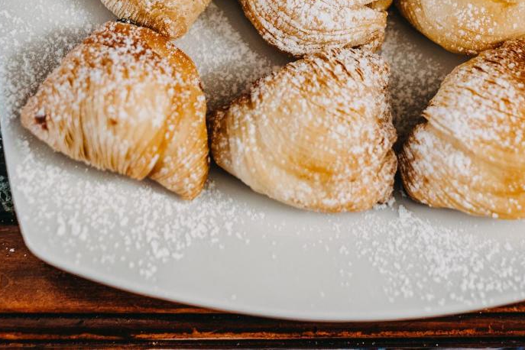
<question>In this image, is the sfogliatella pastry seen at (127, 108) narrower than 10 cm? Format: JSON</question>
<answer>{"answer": true}</answer>
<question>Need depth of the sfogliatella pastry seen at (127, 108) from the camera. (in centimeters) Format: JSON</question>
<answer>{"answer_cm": 42.6}</answer>
